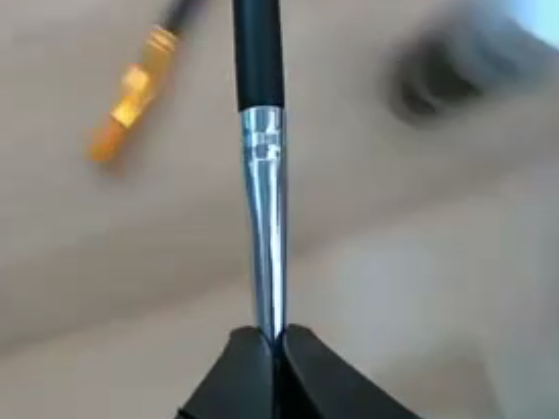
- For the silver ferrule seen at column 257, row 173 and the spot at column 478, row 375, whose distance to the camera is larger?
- the spot at column 478, row 375
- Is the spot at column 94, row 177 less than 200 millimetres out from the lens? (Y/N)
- N
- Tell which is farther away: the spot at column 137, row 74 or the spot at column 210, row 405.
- the spot at column 137, row 74
